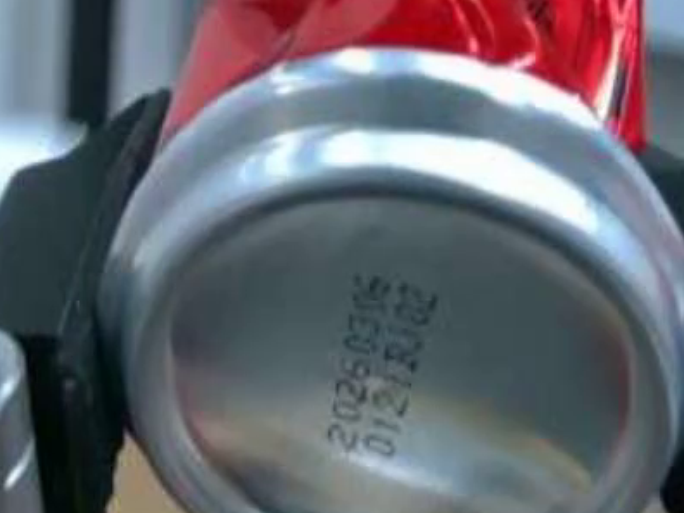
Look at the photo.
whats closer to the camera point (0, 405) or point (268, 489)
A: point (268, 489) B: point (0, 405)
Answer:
B
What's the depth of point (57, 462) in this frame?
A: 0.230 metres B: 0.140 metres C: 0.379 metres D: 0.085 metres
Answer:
D
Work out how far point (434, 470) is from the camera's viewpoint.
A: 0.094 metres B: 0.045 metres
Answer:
A
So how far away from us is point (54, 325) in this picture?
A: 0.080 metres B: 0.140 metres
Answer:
A
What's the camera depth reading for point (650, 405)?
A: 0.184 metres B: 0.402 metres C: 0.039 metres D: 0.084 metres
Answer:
D
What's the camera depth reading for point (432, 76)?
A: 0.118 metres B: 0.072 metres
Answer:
B
